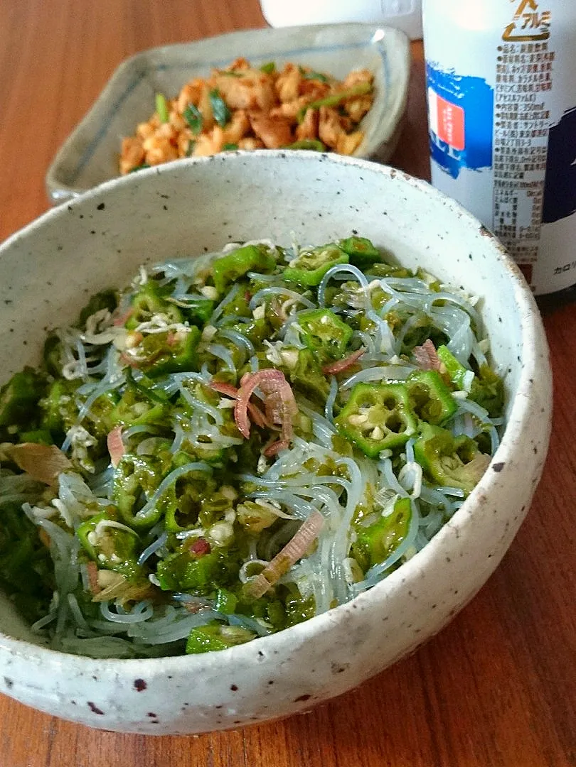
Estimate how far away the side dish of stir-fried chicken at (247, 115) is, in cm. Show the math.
Opposite edges: (138, 125), (372, 104)
Physical size ≈ 11.2 cm
Size in the image = √((372 - 138)² + (125 - 104)²) = 235 px
Focal length ≈ 820 px
Distance from the camera = focal length × physical size / size in the image = 820 × 11.2 / 235 = 39.1 cm
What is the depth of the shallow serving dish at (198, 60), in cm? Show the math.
Opposite edges: (72, 131), (409, 85)
Physical size ≈ 17.1 cm
Size in the image = √((409 - 72)² + (131 - 85)²) = 340 px
Distance from the camera = focal length × physical size / size in the image = 820 × 17.1 / 340 = 41.2 cm
